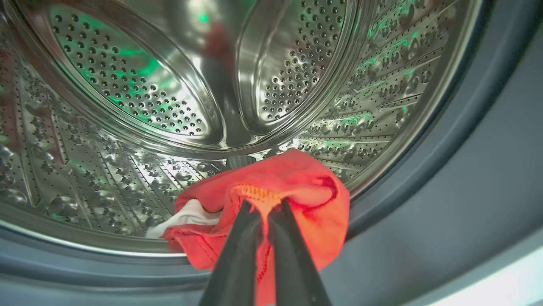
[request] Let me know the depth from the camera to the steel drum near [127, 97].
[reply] Approximately 37.2 centimetres
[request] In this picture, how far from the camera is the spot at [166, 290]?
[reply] Approximately 16.5 centimetres
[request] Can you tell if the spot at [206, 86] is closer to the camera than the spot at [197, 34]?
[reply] Nope
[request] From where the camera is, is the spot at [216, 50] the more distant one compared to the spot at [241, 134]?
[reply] Nope
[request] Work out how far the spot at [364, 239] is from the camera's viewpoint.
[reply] Approximately 12.9 centimetres
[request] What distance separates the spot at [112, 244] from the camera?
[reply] Approximately 17.4 centimetres
